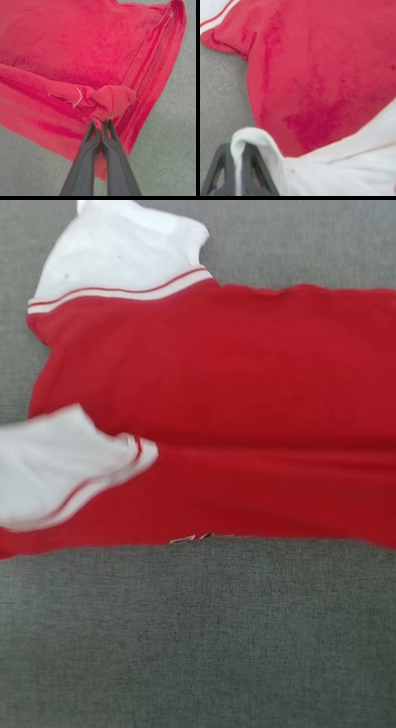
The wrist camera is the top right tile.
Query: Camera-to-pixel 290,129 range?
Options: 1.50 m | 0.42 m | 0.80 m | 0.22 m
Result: 0.22 m
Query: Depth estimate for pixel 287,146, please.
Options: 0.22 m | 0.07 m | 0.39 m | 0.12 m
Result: 0.22 m
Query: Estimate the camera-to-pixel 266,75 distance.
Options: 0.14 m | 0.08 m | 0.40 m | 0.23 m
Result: 0.23 m
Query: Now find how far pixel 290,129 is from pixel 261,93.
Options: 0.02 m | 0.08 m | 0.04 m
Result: 0.04 m
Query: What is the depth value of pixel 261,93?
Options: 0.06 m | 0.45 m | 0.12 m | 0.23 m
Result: 0.23 m
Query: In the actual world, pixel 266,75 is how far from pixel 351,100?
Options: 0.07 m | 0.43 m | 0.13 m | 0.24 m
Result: 0.07 m
